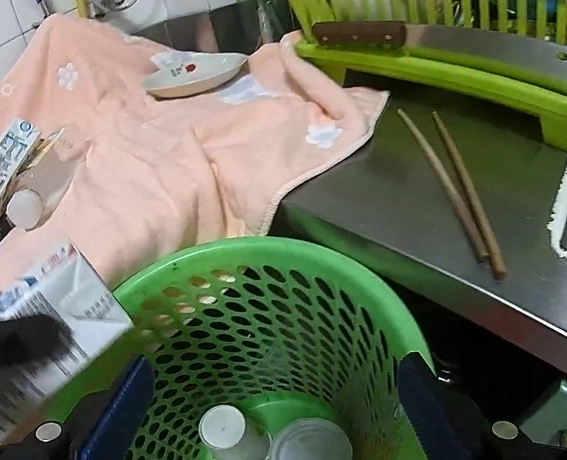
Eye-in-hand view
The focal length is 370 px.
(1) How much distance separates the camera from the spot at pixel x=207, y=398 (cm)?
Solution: About 38.1 cm.
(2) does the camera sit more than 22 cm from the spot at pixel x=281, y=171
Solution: Yes.
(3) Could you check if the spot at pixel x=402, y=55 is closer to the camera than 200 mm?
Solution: No.
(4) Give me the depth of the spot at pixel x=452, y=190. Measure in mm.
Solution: About 256 mm.
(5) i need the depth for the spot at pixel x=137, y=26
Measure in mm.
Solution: About 680 mm.
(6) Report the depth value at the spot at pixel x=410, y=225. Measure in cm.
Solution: About 24.7 cm.
